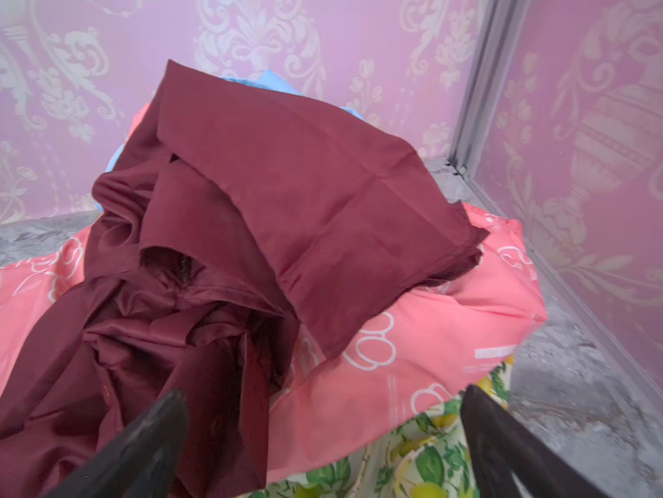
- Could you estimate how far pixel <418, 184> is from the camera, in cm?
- Pixel <418, 184> sits about 23.4 centimetres away.
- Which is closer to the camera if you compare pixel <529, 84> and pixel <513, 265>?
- pixel <513, 265>
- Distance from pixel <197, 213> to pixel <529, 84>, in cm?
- Close to 44.4 centimetres.
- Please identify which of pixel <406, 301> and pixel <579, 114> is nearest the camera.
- Pixel <406, 301> is closest.
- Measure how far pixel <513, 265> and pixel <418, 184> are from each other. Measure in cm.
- Somewhere around 11.8 centimetres.
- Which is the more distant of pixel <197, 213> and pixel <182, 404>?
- I think pixel <197, 213>.
